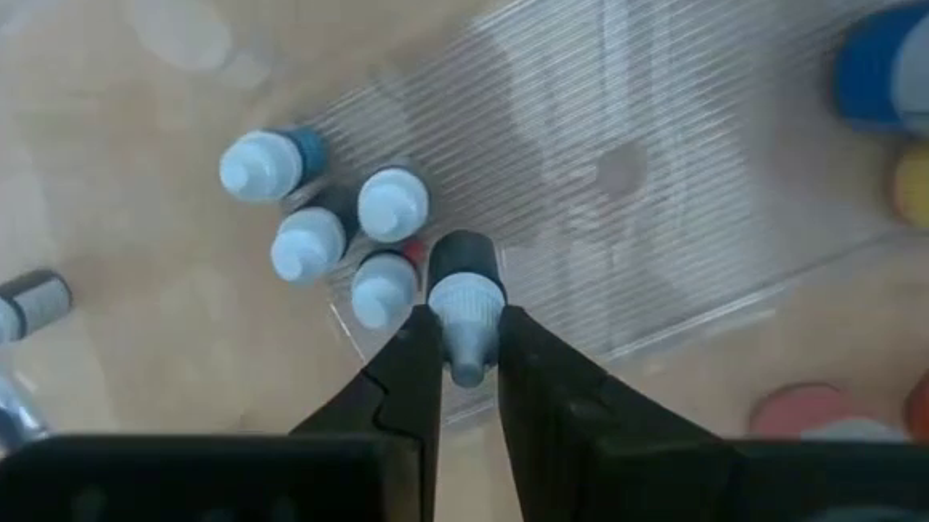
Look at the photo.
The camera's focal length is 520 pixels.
### Please work out how wide the white cap near (393, 192) is.
0.017 metres

### What is the distance between the camera and the white cap near (393, 192)?
0.124 metres

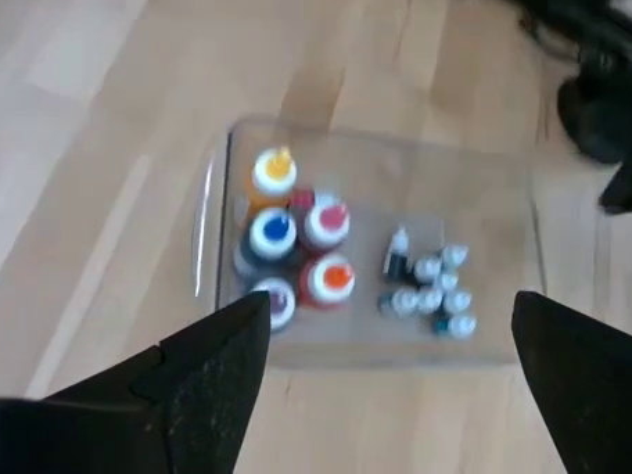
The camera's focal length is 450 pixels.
### What is the distance between the camera and the white cap near (269, 250)?
0.285 metres

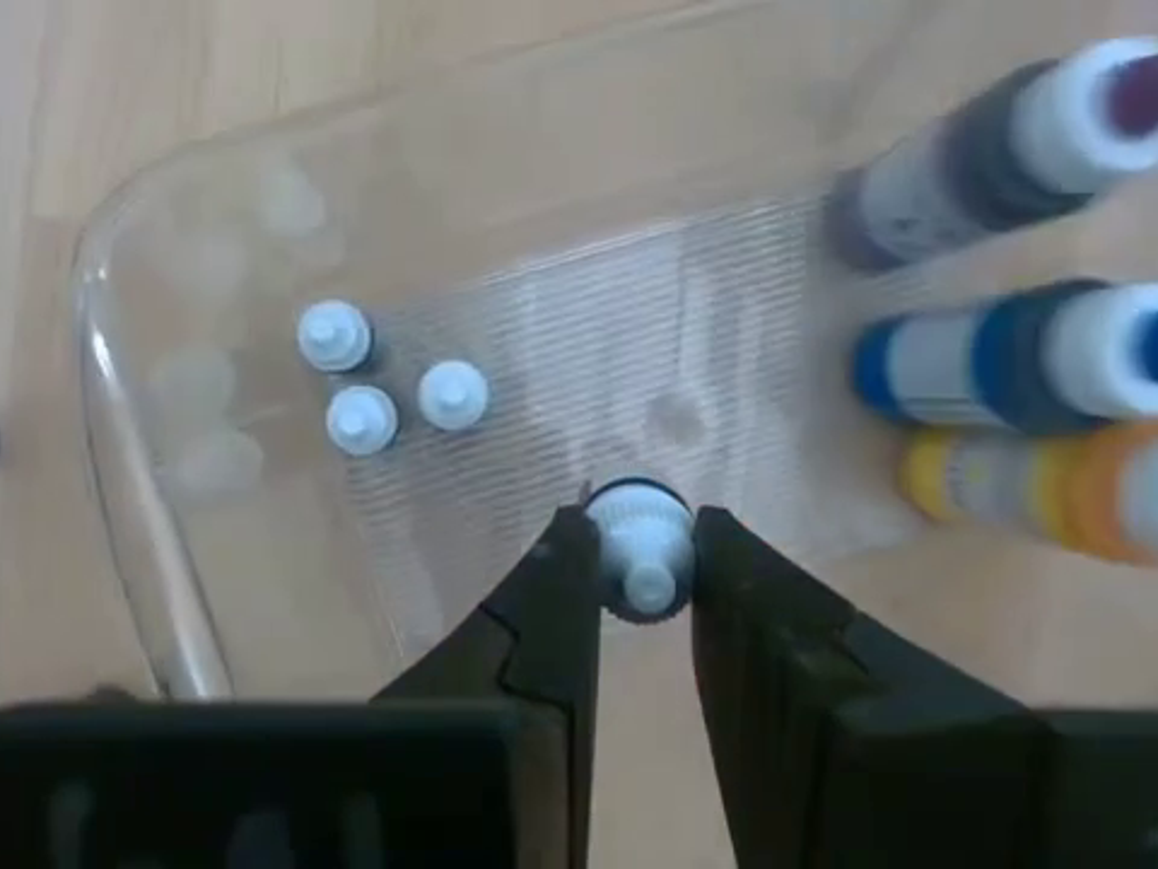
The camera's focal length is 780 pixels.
### What is the distance between the camera and the white cap near (454, 387)?
0.196 metres

